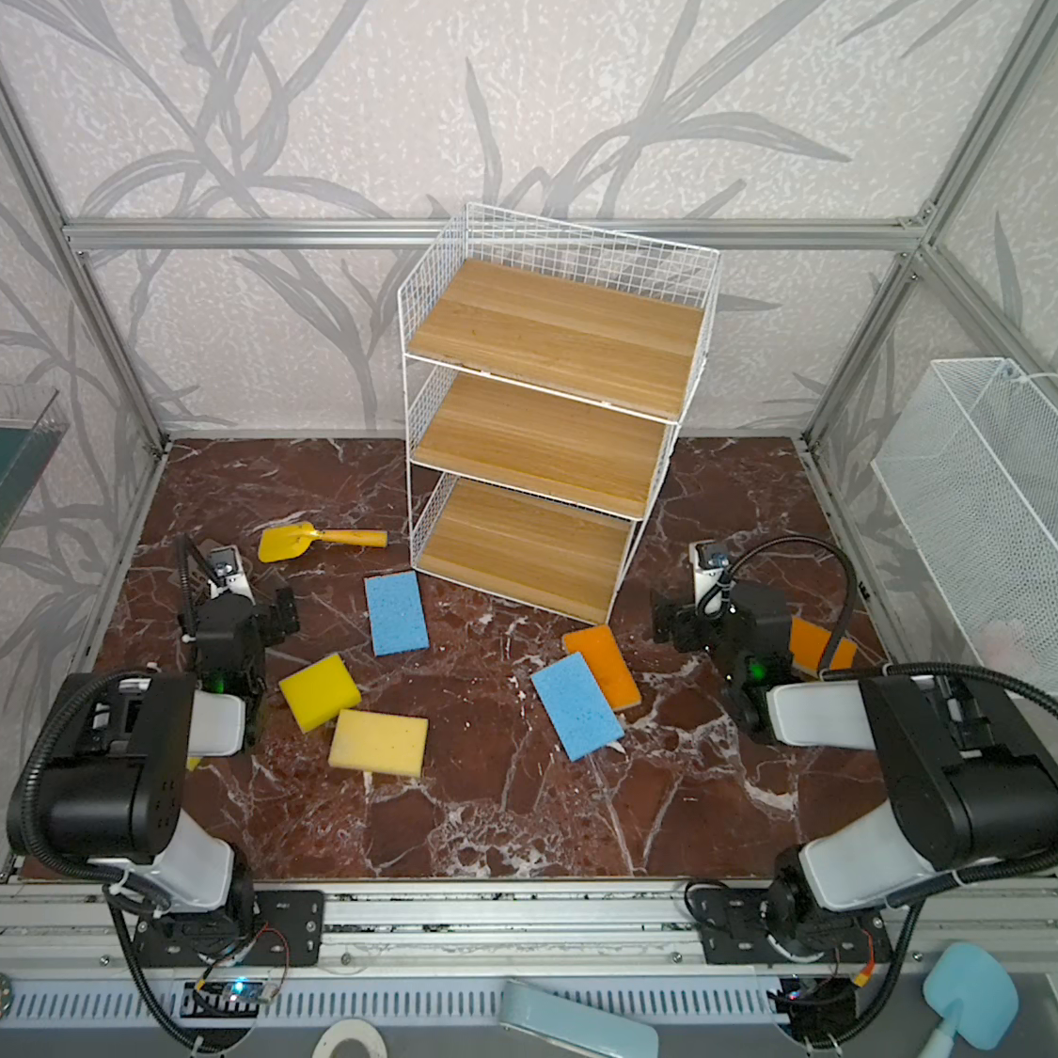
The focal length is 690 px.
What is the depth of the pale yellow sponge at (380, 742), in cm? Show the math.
Real span ≈ 11.8 cm
Edge pixels: (334, 736), (425, 747)
Span in the image = √((425 − 334)² + (747 − 736)²) = 92 px
Distance = focal length × real span / span in the image = 690 × 11.8 / 92 = 88.5 cm
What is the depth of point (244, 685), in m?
0.743
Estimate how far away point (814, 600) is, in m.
1.029
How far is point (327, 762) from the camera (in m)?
0.856
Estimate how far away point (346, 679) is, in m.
0.926
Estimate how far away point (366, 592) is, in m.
1.016
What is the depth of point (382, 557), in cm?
107.8
